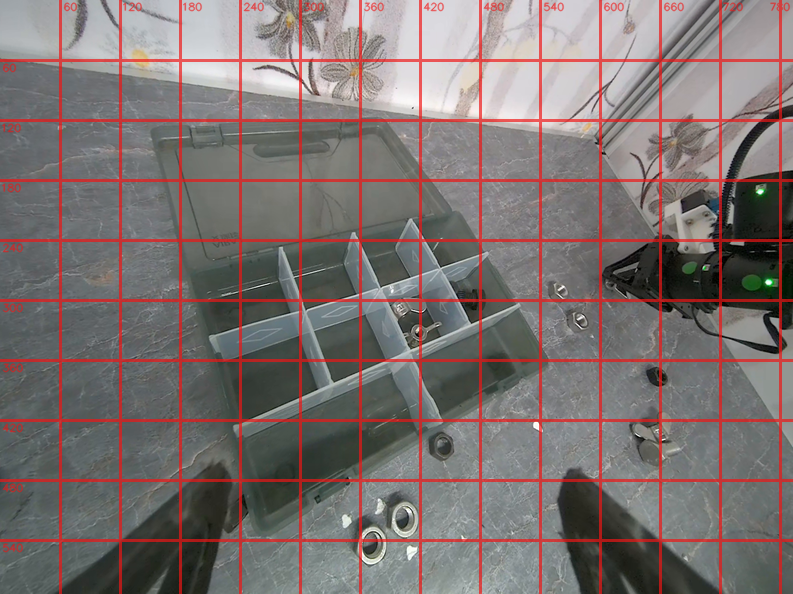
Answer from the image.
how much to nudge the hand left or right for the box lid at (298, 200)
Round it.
0.11 m left
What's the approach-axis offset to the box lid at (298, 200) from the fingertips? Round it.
0.34 m
